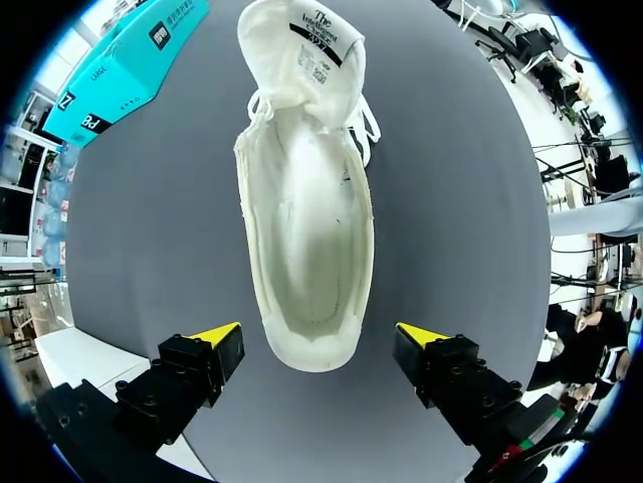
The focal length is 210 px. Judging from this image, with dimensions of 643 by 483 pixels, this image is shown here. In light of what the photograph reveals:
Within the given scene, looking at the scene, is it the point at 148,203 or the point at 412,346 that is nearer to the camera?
the point at 412,346

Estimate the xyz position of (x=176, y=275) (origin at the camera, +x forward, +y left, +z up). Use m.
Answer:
(0.200, 0.162, -0.032)

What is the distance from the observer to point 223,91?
20.8 centimetres

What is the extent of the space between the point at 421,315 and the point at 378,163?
169 millimetres

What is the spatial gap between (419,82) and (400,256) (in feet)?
0.84

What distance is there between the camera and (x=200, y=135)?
0.674 feet

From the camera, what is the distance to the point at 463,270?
20.4cm

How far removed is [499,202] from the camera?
0.683 ft

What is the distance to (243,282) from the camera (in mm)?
201

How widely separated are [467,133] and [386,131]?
13.4 cm

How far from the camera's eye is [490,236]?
0.677 feet

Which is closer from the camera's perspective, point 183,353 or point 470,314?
point 183,353

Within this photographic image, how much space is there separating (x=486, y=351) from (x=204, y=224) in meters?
0.40

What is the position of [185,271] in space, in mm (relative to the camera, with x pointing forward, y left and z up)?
(200, 148, -27)

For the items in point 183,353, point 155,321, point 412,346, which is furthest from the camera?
point 155,321

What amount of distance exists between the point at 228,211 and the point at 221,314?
0.11 m

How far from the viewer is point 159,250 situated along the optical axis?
20.0cm

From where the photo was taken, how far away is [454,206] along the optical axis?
20.7cm

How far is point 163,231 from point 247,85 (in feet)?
0.71

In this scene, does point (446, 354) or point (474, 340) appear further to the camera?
point (474, 340)

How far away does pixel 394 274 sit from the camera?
20.3 centimetres

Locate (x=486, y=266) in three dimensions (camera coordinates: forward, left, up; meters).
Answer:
(0.205, -0.210, -0.024)

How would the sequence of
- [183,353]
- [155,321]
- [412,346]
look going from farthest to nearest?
[155,321] > [412,346] > [183,353]
